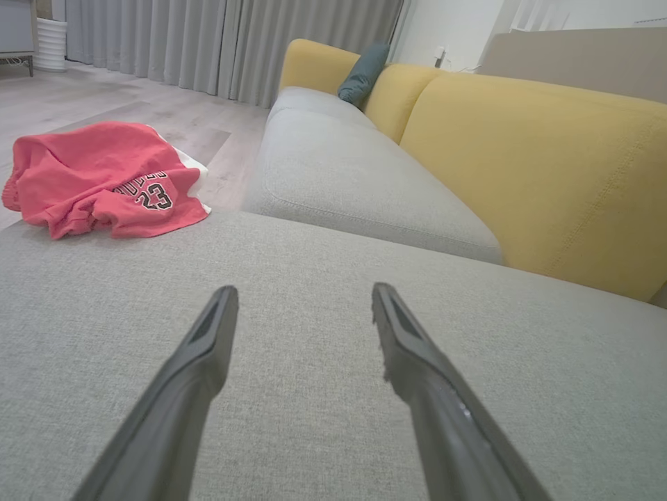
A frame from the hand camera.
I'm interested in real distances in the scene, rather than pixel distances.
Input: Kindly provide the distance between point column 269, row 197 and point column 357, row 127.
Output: Roughly 35.3 in.
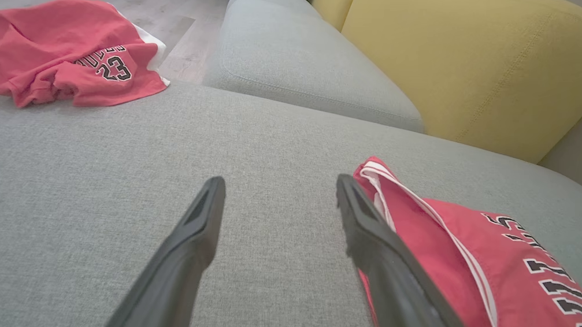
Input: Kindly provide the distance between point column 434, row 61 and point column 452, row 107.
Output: Roughly 6.8 in.
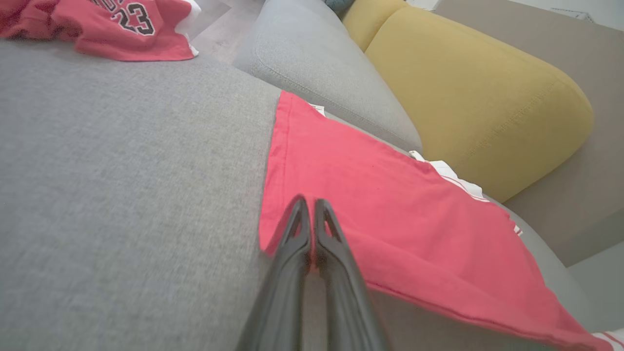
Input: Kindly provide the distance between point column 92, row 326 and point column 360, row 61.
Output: Roughly 40.0 in.
